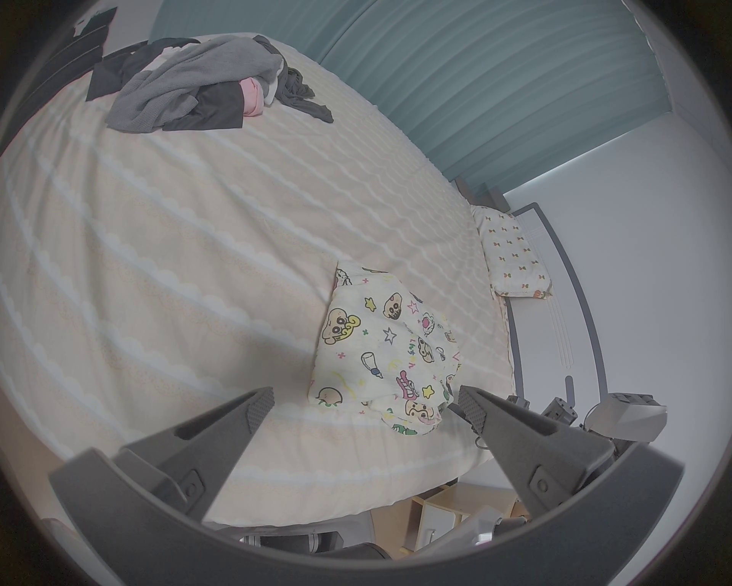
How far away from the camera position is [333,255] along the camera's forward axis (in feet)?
1.000

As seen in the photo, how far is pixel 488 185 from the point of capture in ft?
4.613

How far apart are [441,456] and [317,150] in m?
0.703

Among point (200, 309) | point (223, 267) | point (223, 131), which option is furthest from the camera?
point (223, 131)

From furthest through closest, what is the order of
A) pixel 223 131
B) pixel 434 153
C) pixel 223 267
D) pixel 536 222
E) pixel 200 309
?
pixel 434 153 → pixel 536 222 → pixel 223 131 → pixel 223 267 → pixel 200 309

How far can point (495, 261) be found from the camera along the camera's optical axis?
923 mm

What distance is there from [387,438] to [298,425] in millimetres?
146

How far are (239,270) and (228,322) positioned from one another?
6.1 centimetres

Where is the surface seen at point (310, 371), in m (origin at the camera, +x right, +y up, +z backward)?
(-0.066, -0.095, -0.223)

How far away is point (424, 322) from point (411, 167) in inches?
26.86

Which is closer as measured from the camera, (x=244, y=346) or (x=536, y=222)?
(x=244, y=346)

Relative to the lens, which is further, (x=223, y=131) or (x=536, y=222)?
(x=536, y=222)

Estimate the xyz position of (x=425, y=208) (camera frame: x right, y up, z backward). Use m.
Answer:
(0.205, 0.286, -0.626)

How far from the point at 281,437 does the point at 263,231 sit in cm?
25.2

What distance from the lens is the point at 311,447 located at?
18.8 centimetres

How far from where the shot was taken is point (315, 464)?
0.182 m

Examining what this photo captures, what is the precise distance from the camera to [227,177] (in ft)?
0.729

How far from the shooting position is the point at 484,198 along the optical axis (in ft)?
4.517

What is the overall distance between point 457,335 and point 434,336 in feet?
0.566

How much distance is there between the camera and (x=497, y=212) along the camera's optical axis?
1090 millimetres

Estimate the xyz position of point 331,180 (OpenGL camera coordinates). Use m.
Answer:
(-0.067, 0.226, -0.363)

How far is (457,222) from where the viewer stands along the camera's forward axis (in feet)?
2.776
